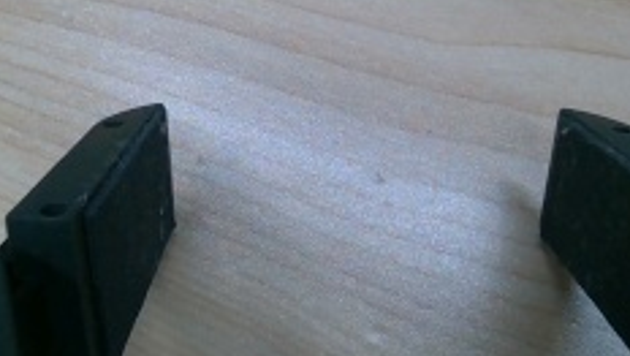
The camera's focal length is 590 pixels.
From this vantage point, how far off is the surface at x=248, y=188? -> 10.9 cm
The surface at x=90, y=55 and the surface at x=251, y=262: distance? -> 5.5 cm
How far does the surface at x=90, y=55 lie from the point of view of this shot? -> 12.0 cm
